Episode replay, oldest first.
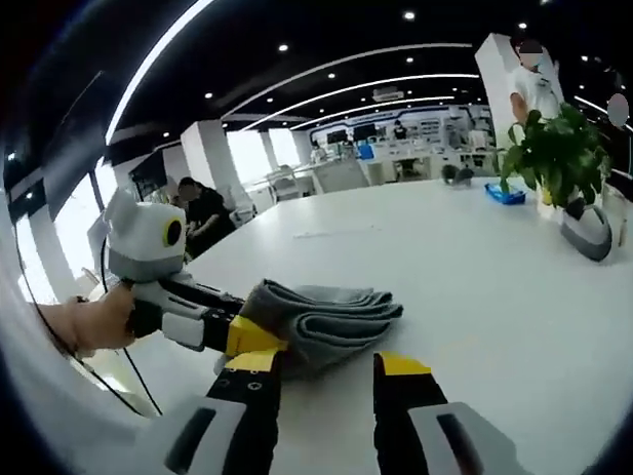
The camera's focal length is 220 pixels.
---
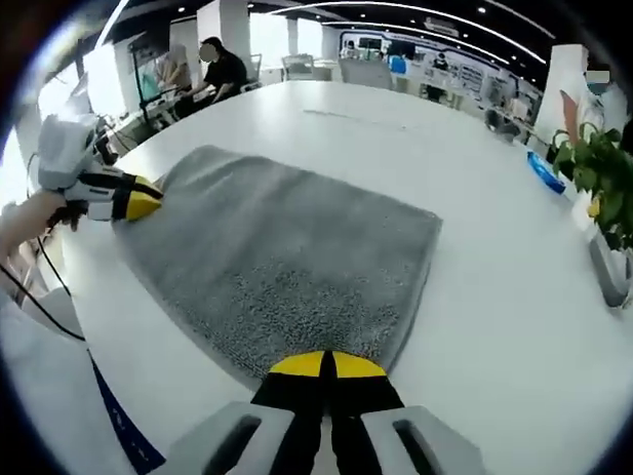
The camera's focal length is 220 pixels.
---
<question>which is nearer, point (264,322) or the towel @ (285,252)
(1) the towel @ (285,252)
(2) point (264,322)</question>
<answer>(2)</answer>
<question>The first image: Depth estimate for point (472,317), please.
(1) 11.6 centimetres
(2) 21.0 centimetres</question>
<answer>(2)</answer>
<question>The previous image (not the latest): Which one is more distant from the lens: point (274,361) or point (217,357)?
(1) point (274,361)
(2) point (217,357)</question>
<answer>(2)</answer>
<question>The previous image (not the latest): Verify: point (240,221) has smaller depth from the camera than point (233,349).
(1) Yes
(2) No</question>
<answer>(2)</answer>
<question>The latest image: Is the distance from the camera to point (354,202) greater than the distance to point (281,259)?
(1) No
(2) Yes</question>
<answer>(2)</answer>
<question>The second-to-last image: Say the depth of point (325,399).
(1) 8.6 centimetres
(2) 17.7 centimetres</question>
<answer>(2)</answer>
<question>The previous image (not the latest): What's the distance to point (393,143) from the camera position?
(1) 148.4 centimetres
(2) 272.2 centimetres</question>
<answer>(2)</answer>
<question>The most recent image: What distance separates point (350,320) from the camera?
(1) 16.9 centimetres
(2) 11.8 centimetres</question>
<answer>(2)</answer>
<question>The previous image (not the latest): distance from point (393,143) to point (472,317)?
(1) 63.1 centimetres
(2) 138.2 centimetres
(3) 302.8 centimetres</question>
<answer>(3)</answer>
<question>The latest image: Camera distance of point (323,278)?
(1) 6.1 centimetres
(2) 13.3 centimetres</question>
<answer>(2)</answer>
